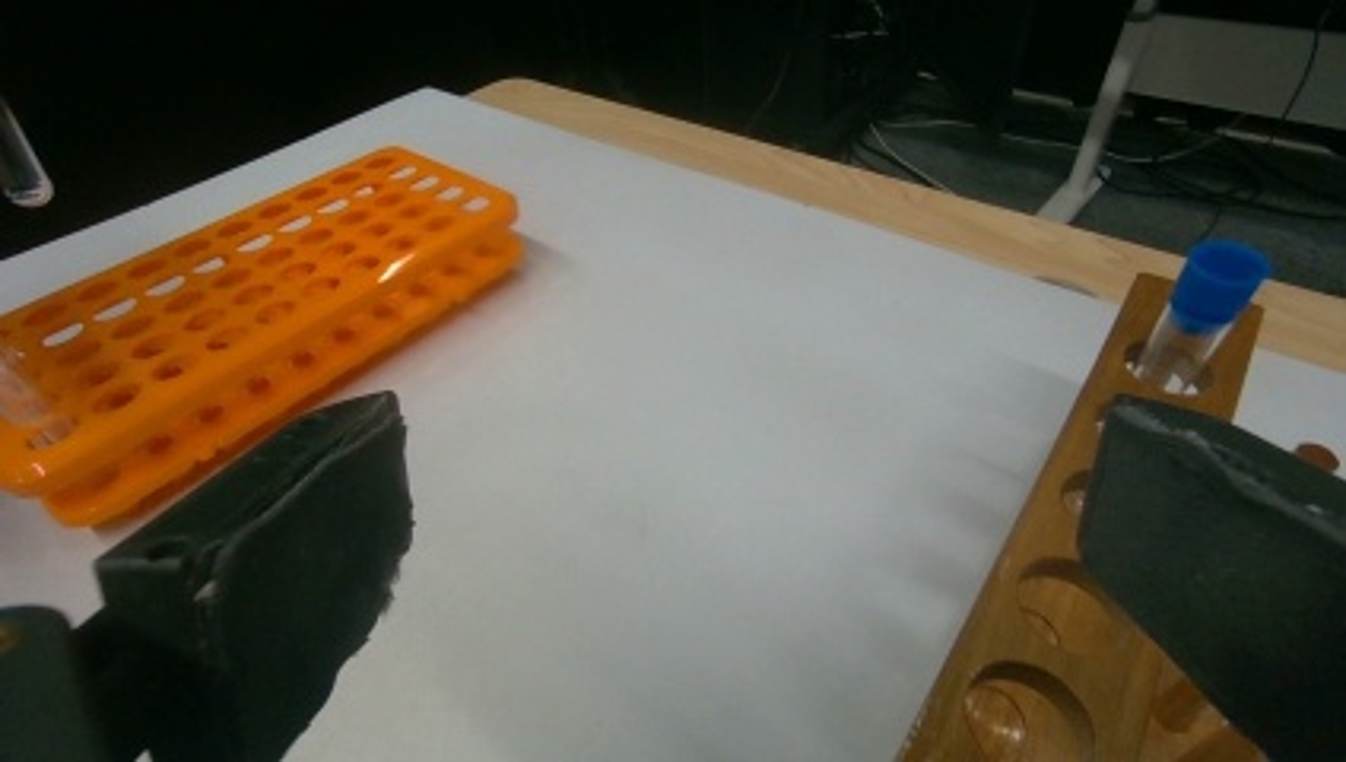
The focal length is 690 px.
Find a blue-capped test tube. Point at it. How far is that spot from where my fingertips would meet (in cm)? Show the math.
Where the fingertips would meet: at (726, 420), depth ≈ 11.2 cm
Blue-capped test tube: at (1226, 268), depth ≈ 16.2 cm
Ahead = object depth - fingertip depth = 16.2 - 11.2 = 5.0 cm
Right of the fingertips ≈ 12.2 cm
Down from the fingertips ≈ -3.3 cm
Total distance = √(ahead² + right² + down²) = √(5.0² + 12.2² + (-3.3)²) = 13.6 cm
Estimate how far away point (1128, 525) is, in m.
0.075
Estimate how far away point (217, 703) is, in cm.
5.4
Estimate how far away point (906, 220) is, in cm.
45.3
